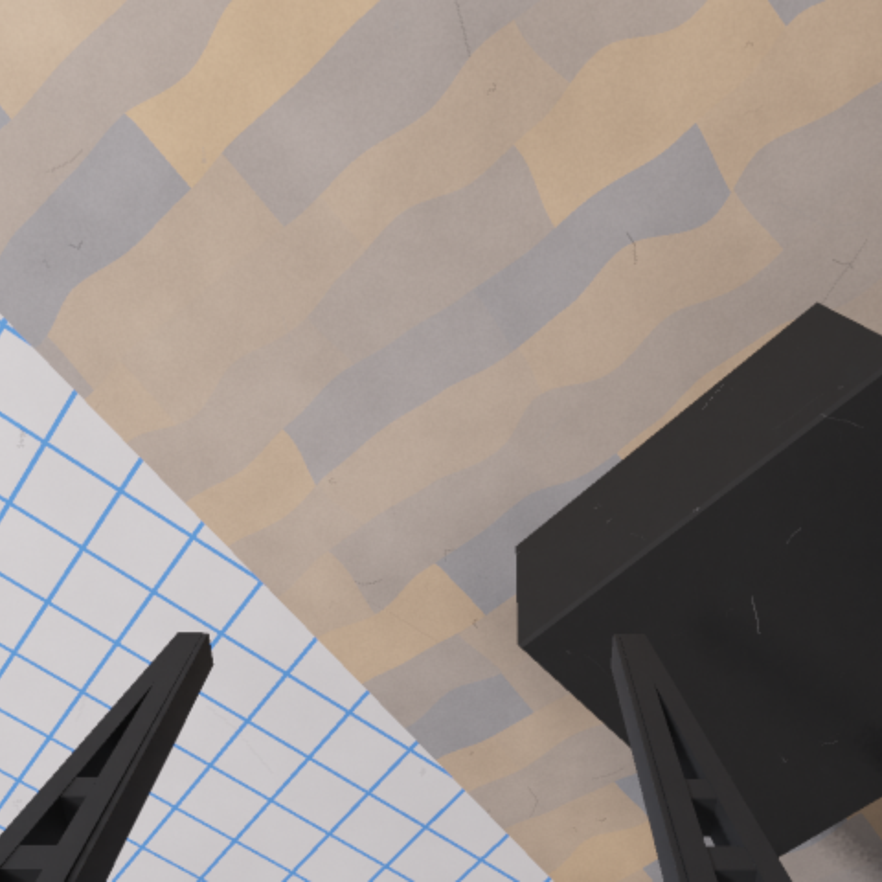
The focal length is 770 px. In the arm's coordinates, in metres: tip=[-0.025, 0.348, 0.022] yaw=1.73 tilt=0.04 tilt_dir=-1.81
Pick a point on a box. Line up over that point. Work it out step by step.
Box: pixel (809, 577)
Going straight down, the gripper lands at: (450, 449)
Offset right in the picture ≈ 0.076 m
Offset up in the picture ≈ -0.008 m
Picture right, in the arm's axes = (cos(yaw), sin(yaw)) = (cos(1.73), sin(1.73)) = (-0.159, 0.987)
Picture up, in the arm's axes = (-sin(yaw), cos(yaw)) = (-0.987, -0.159)
Move = offset right × picture right + offset up × picture up = 0.076 × (-0.159, 0.987) + (-0.008) × (-0.987, -0.159) = (-0.004, 0.076) m
Goal = tip + move = (-0.025, 0.348) + (-0.004, 0.076) = (-0.029, 0.424) m
Distance to move = √((-0.004)² + 0.076²) = 0.076 m
Lined up before the move (within 0.02 m)? 0.076 ≥ 0.02, so no
